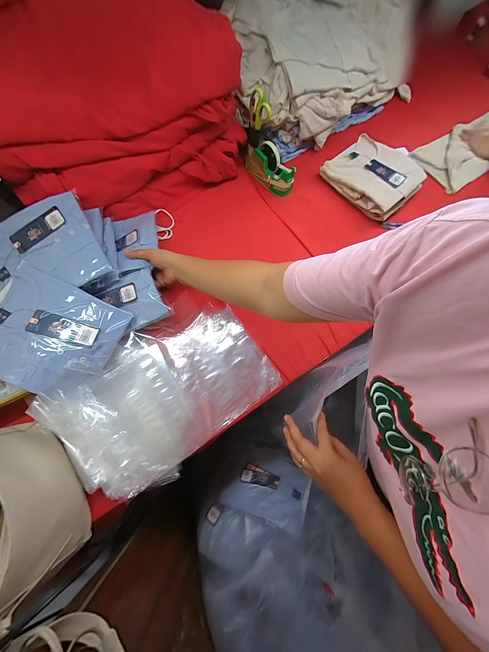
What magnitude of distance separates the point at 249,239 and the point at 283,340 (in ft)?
1.170

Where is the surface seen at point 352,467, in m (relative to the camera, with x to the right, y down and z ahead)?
(0.177, 0.232, 0.360)

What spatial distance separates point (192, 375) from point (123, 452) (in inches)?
7.56

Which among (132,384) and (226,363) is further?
(226,363)

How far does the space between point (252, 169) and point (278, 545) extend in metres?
1.067

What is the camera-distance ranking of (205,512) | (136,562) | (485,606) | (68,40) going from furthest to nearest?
(205,512) → (136,562) → (68,40) → (485,606)

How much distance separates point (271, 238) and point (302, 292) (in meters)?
0.453

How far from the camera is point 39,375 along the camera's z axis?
0.413 m

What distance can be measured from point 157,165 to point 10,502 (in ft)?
2.290

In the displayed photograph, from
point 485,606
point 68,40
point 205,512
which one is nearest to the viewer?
point 485,606

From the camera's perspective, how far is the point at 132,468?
425 millimetres

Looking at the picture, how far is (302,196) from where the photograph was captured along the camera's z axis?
69.7 centimetres

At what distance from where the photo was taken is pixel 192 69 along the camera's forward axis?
462mm

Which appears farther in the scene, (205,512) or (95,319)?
(205,512)

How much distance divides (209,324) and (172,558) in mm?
631

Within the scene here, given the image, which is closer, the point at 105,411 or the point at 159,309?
the point at 105,411

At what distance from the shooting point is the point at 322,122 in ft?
2.203

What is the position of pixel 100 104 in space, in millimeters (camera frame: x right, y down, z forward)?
(-297, -458, 453)

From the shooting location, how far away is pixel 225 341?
0.546 meters

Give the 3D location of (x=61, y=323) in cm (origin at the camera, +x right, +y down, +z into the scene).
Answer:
(-36.3, -0.4, 43.5)

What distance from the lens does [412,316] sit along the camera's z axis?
7.76 inches

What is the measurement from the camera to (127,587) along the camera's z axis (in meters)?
0.442

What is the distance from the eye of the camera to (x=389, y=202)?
62.6 cm
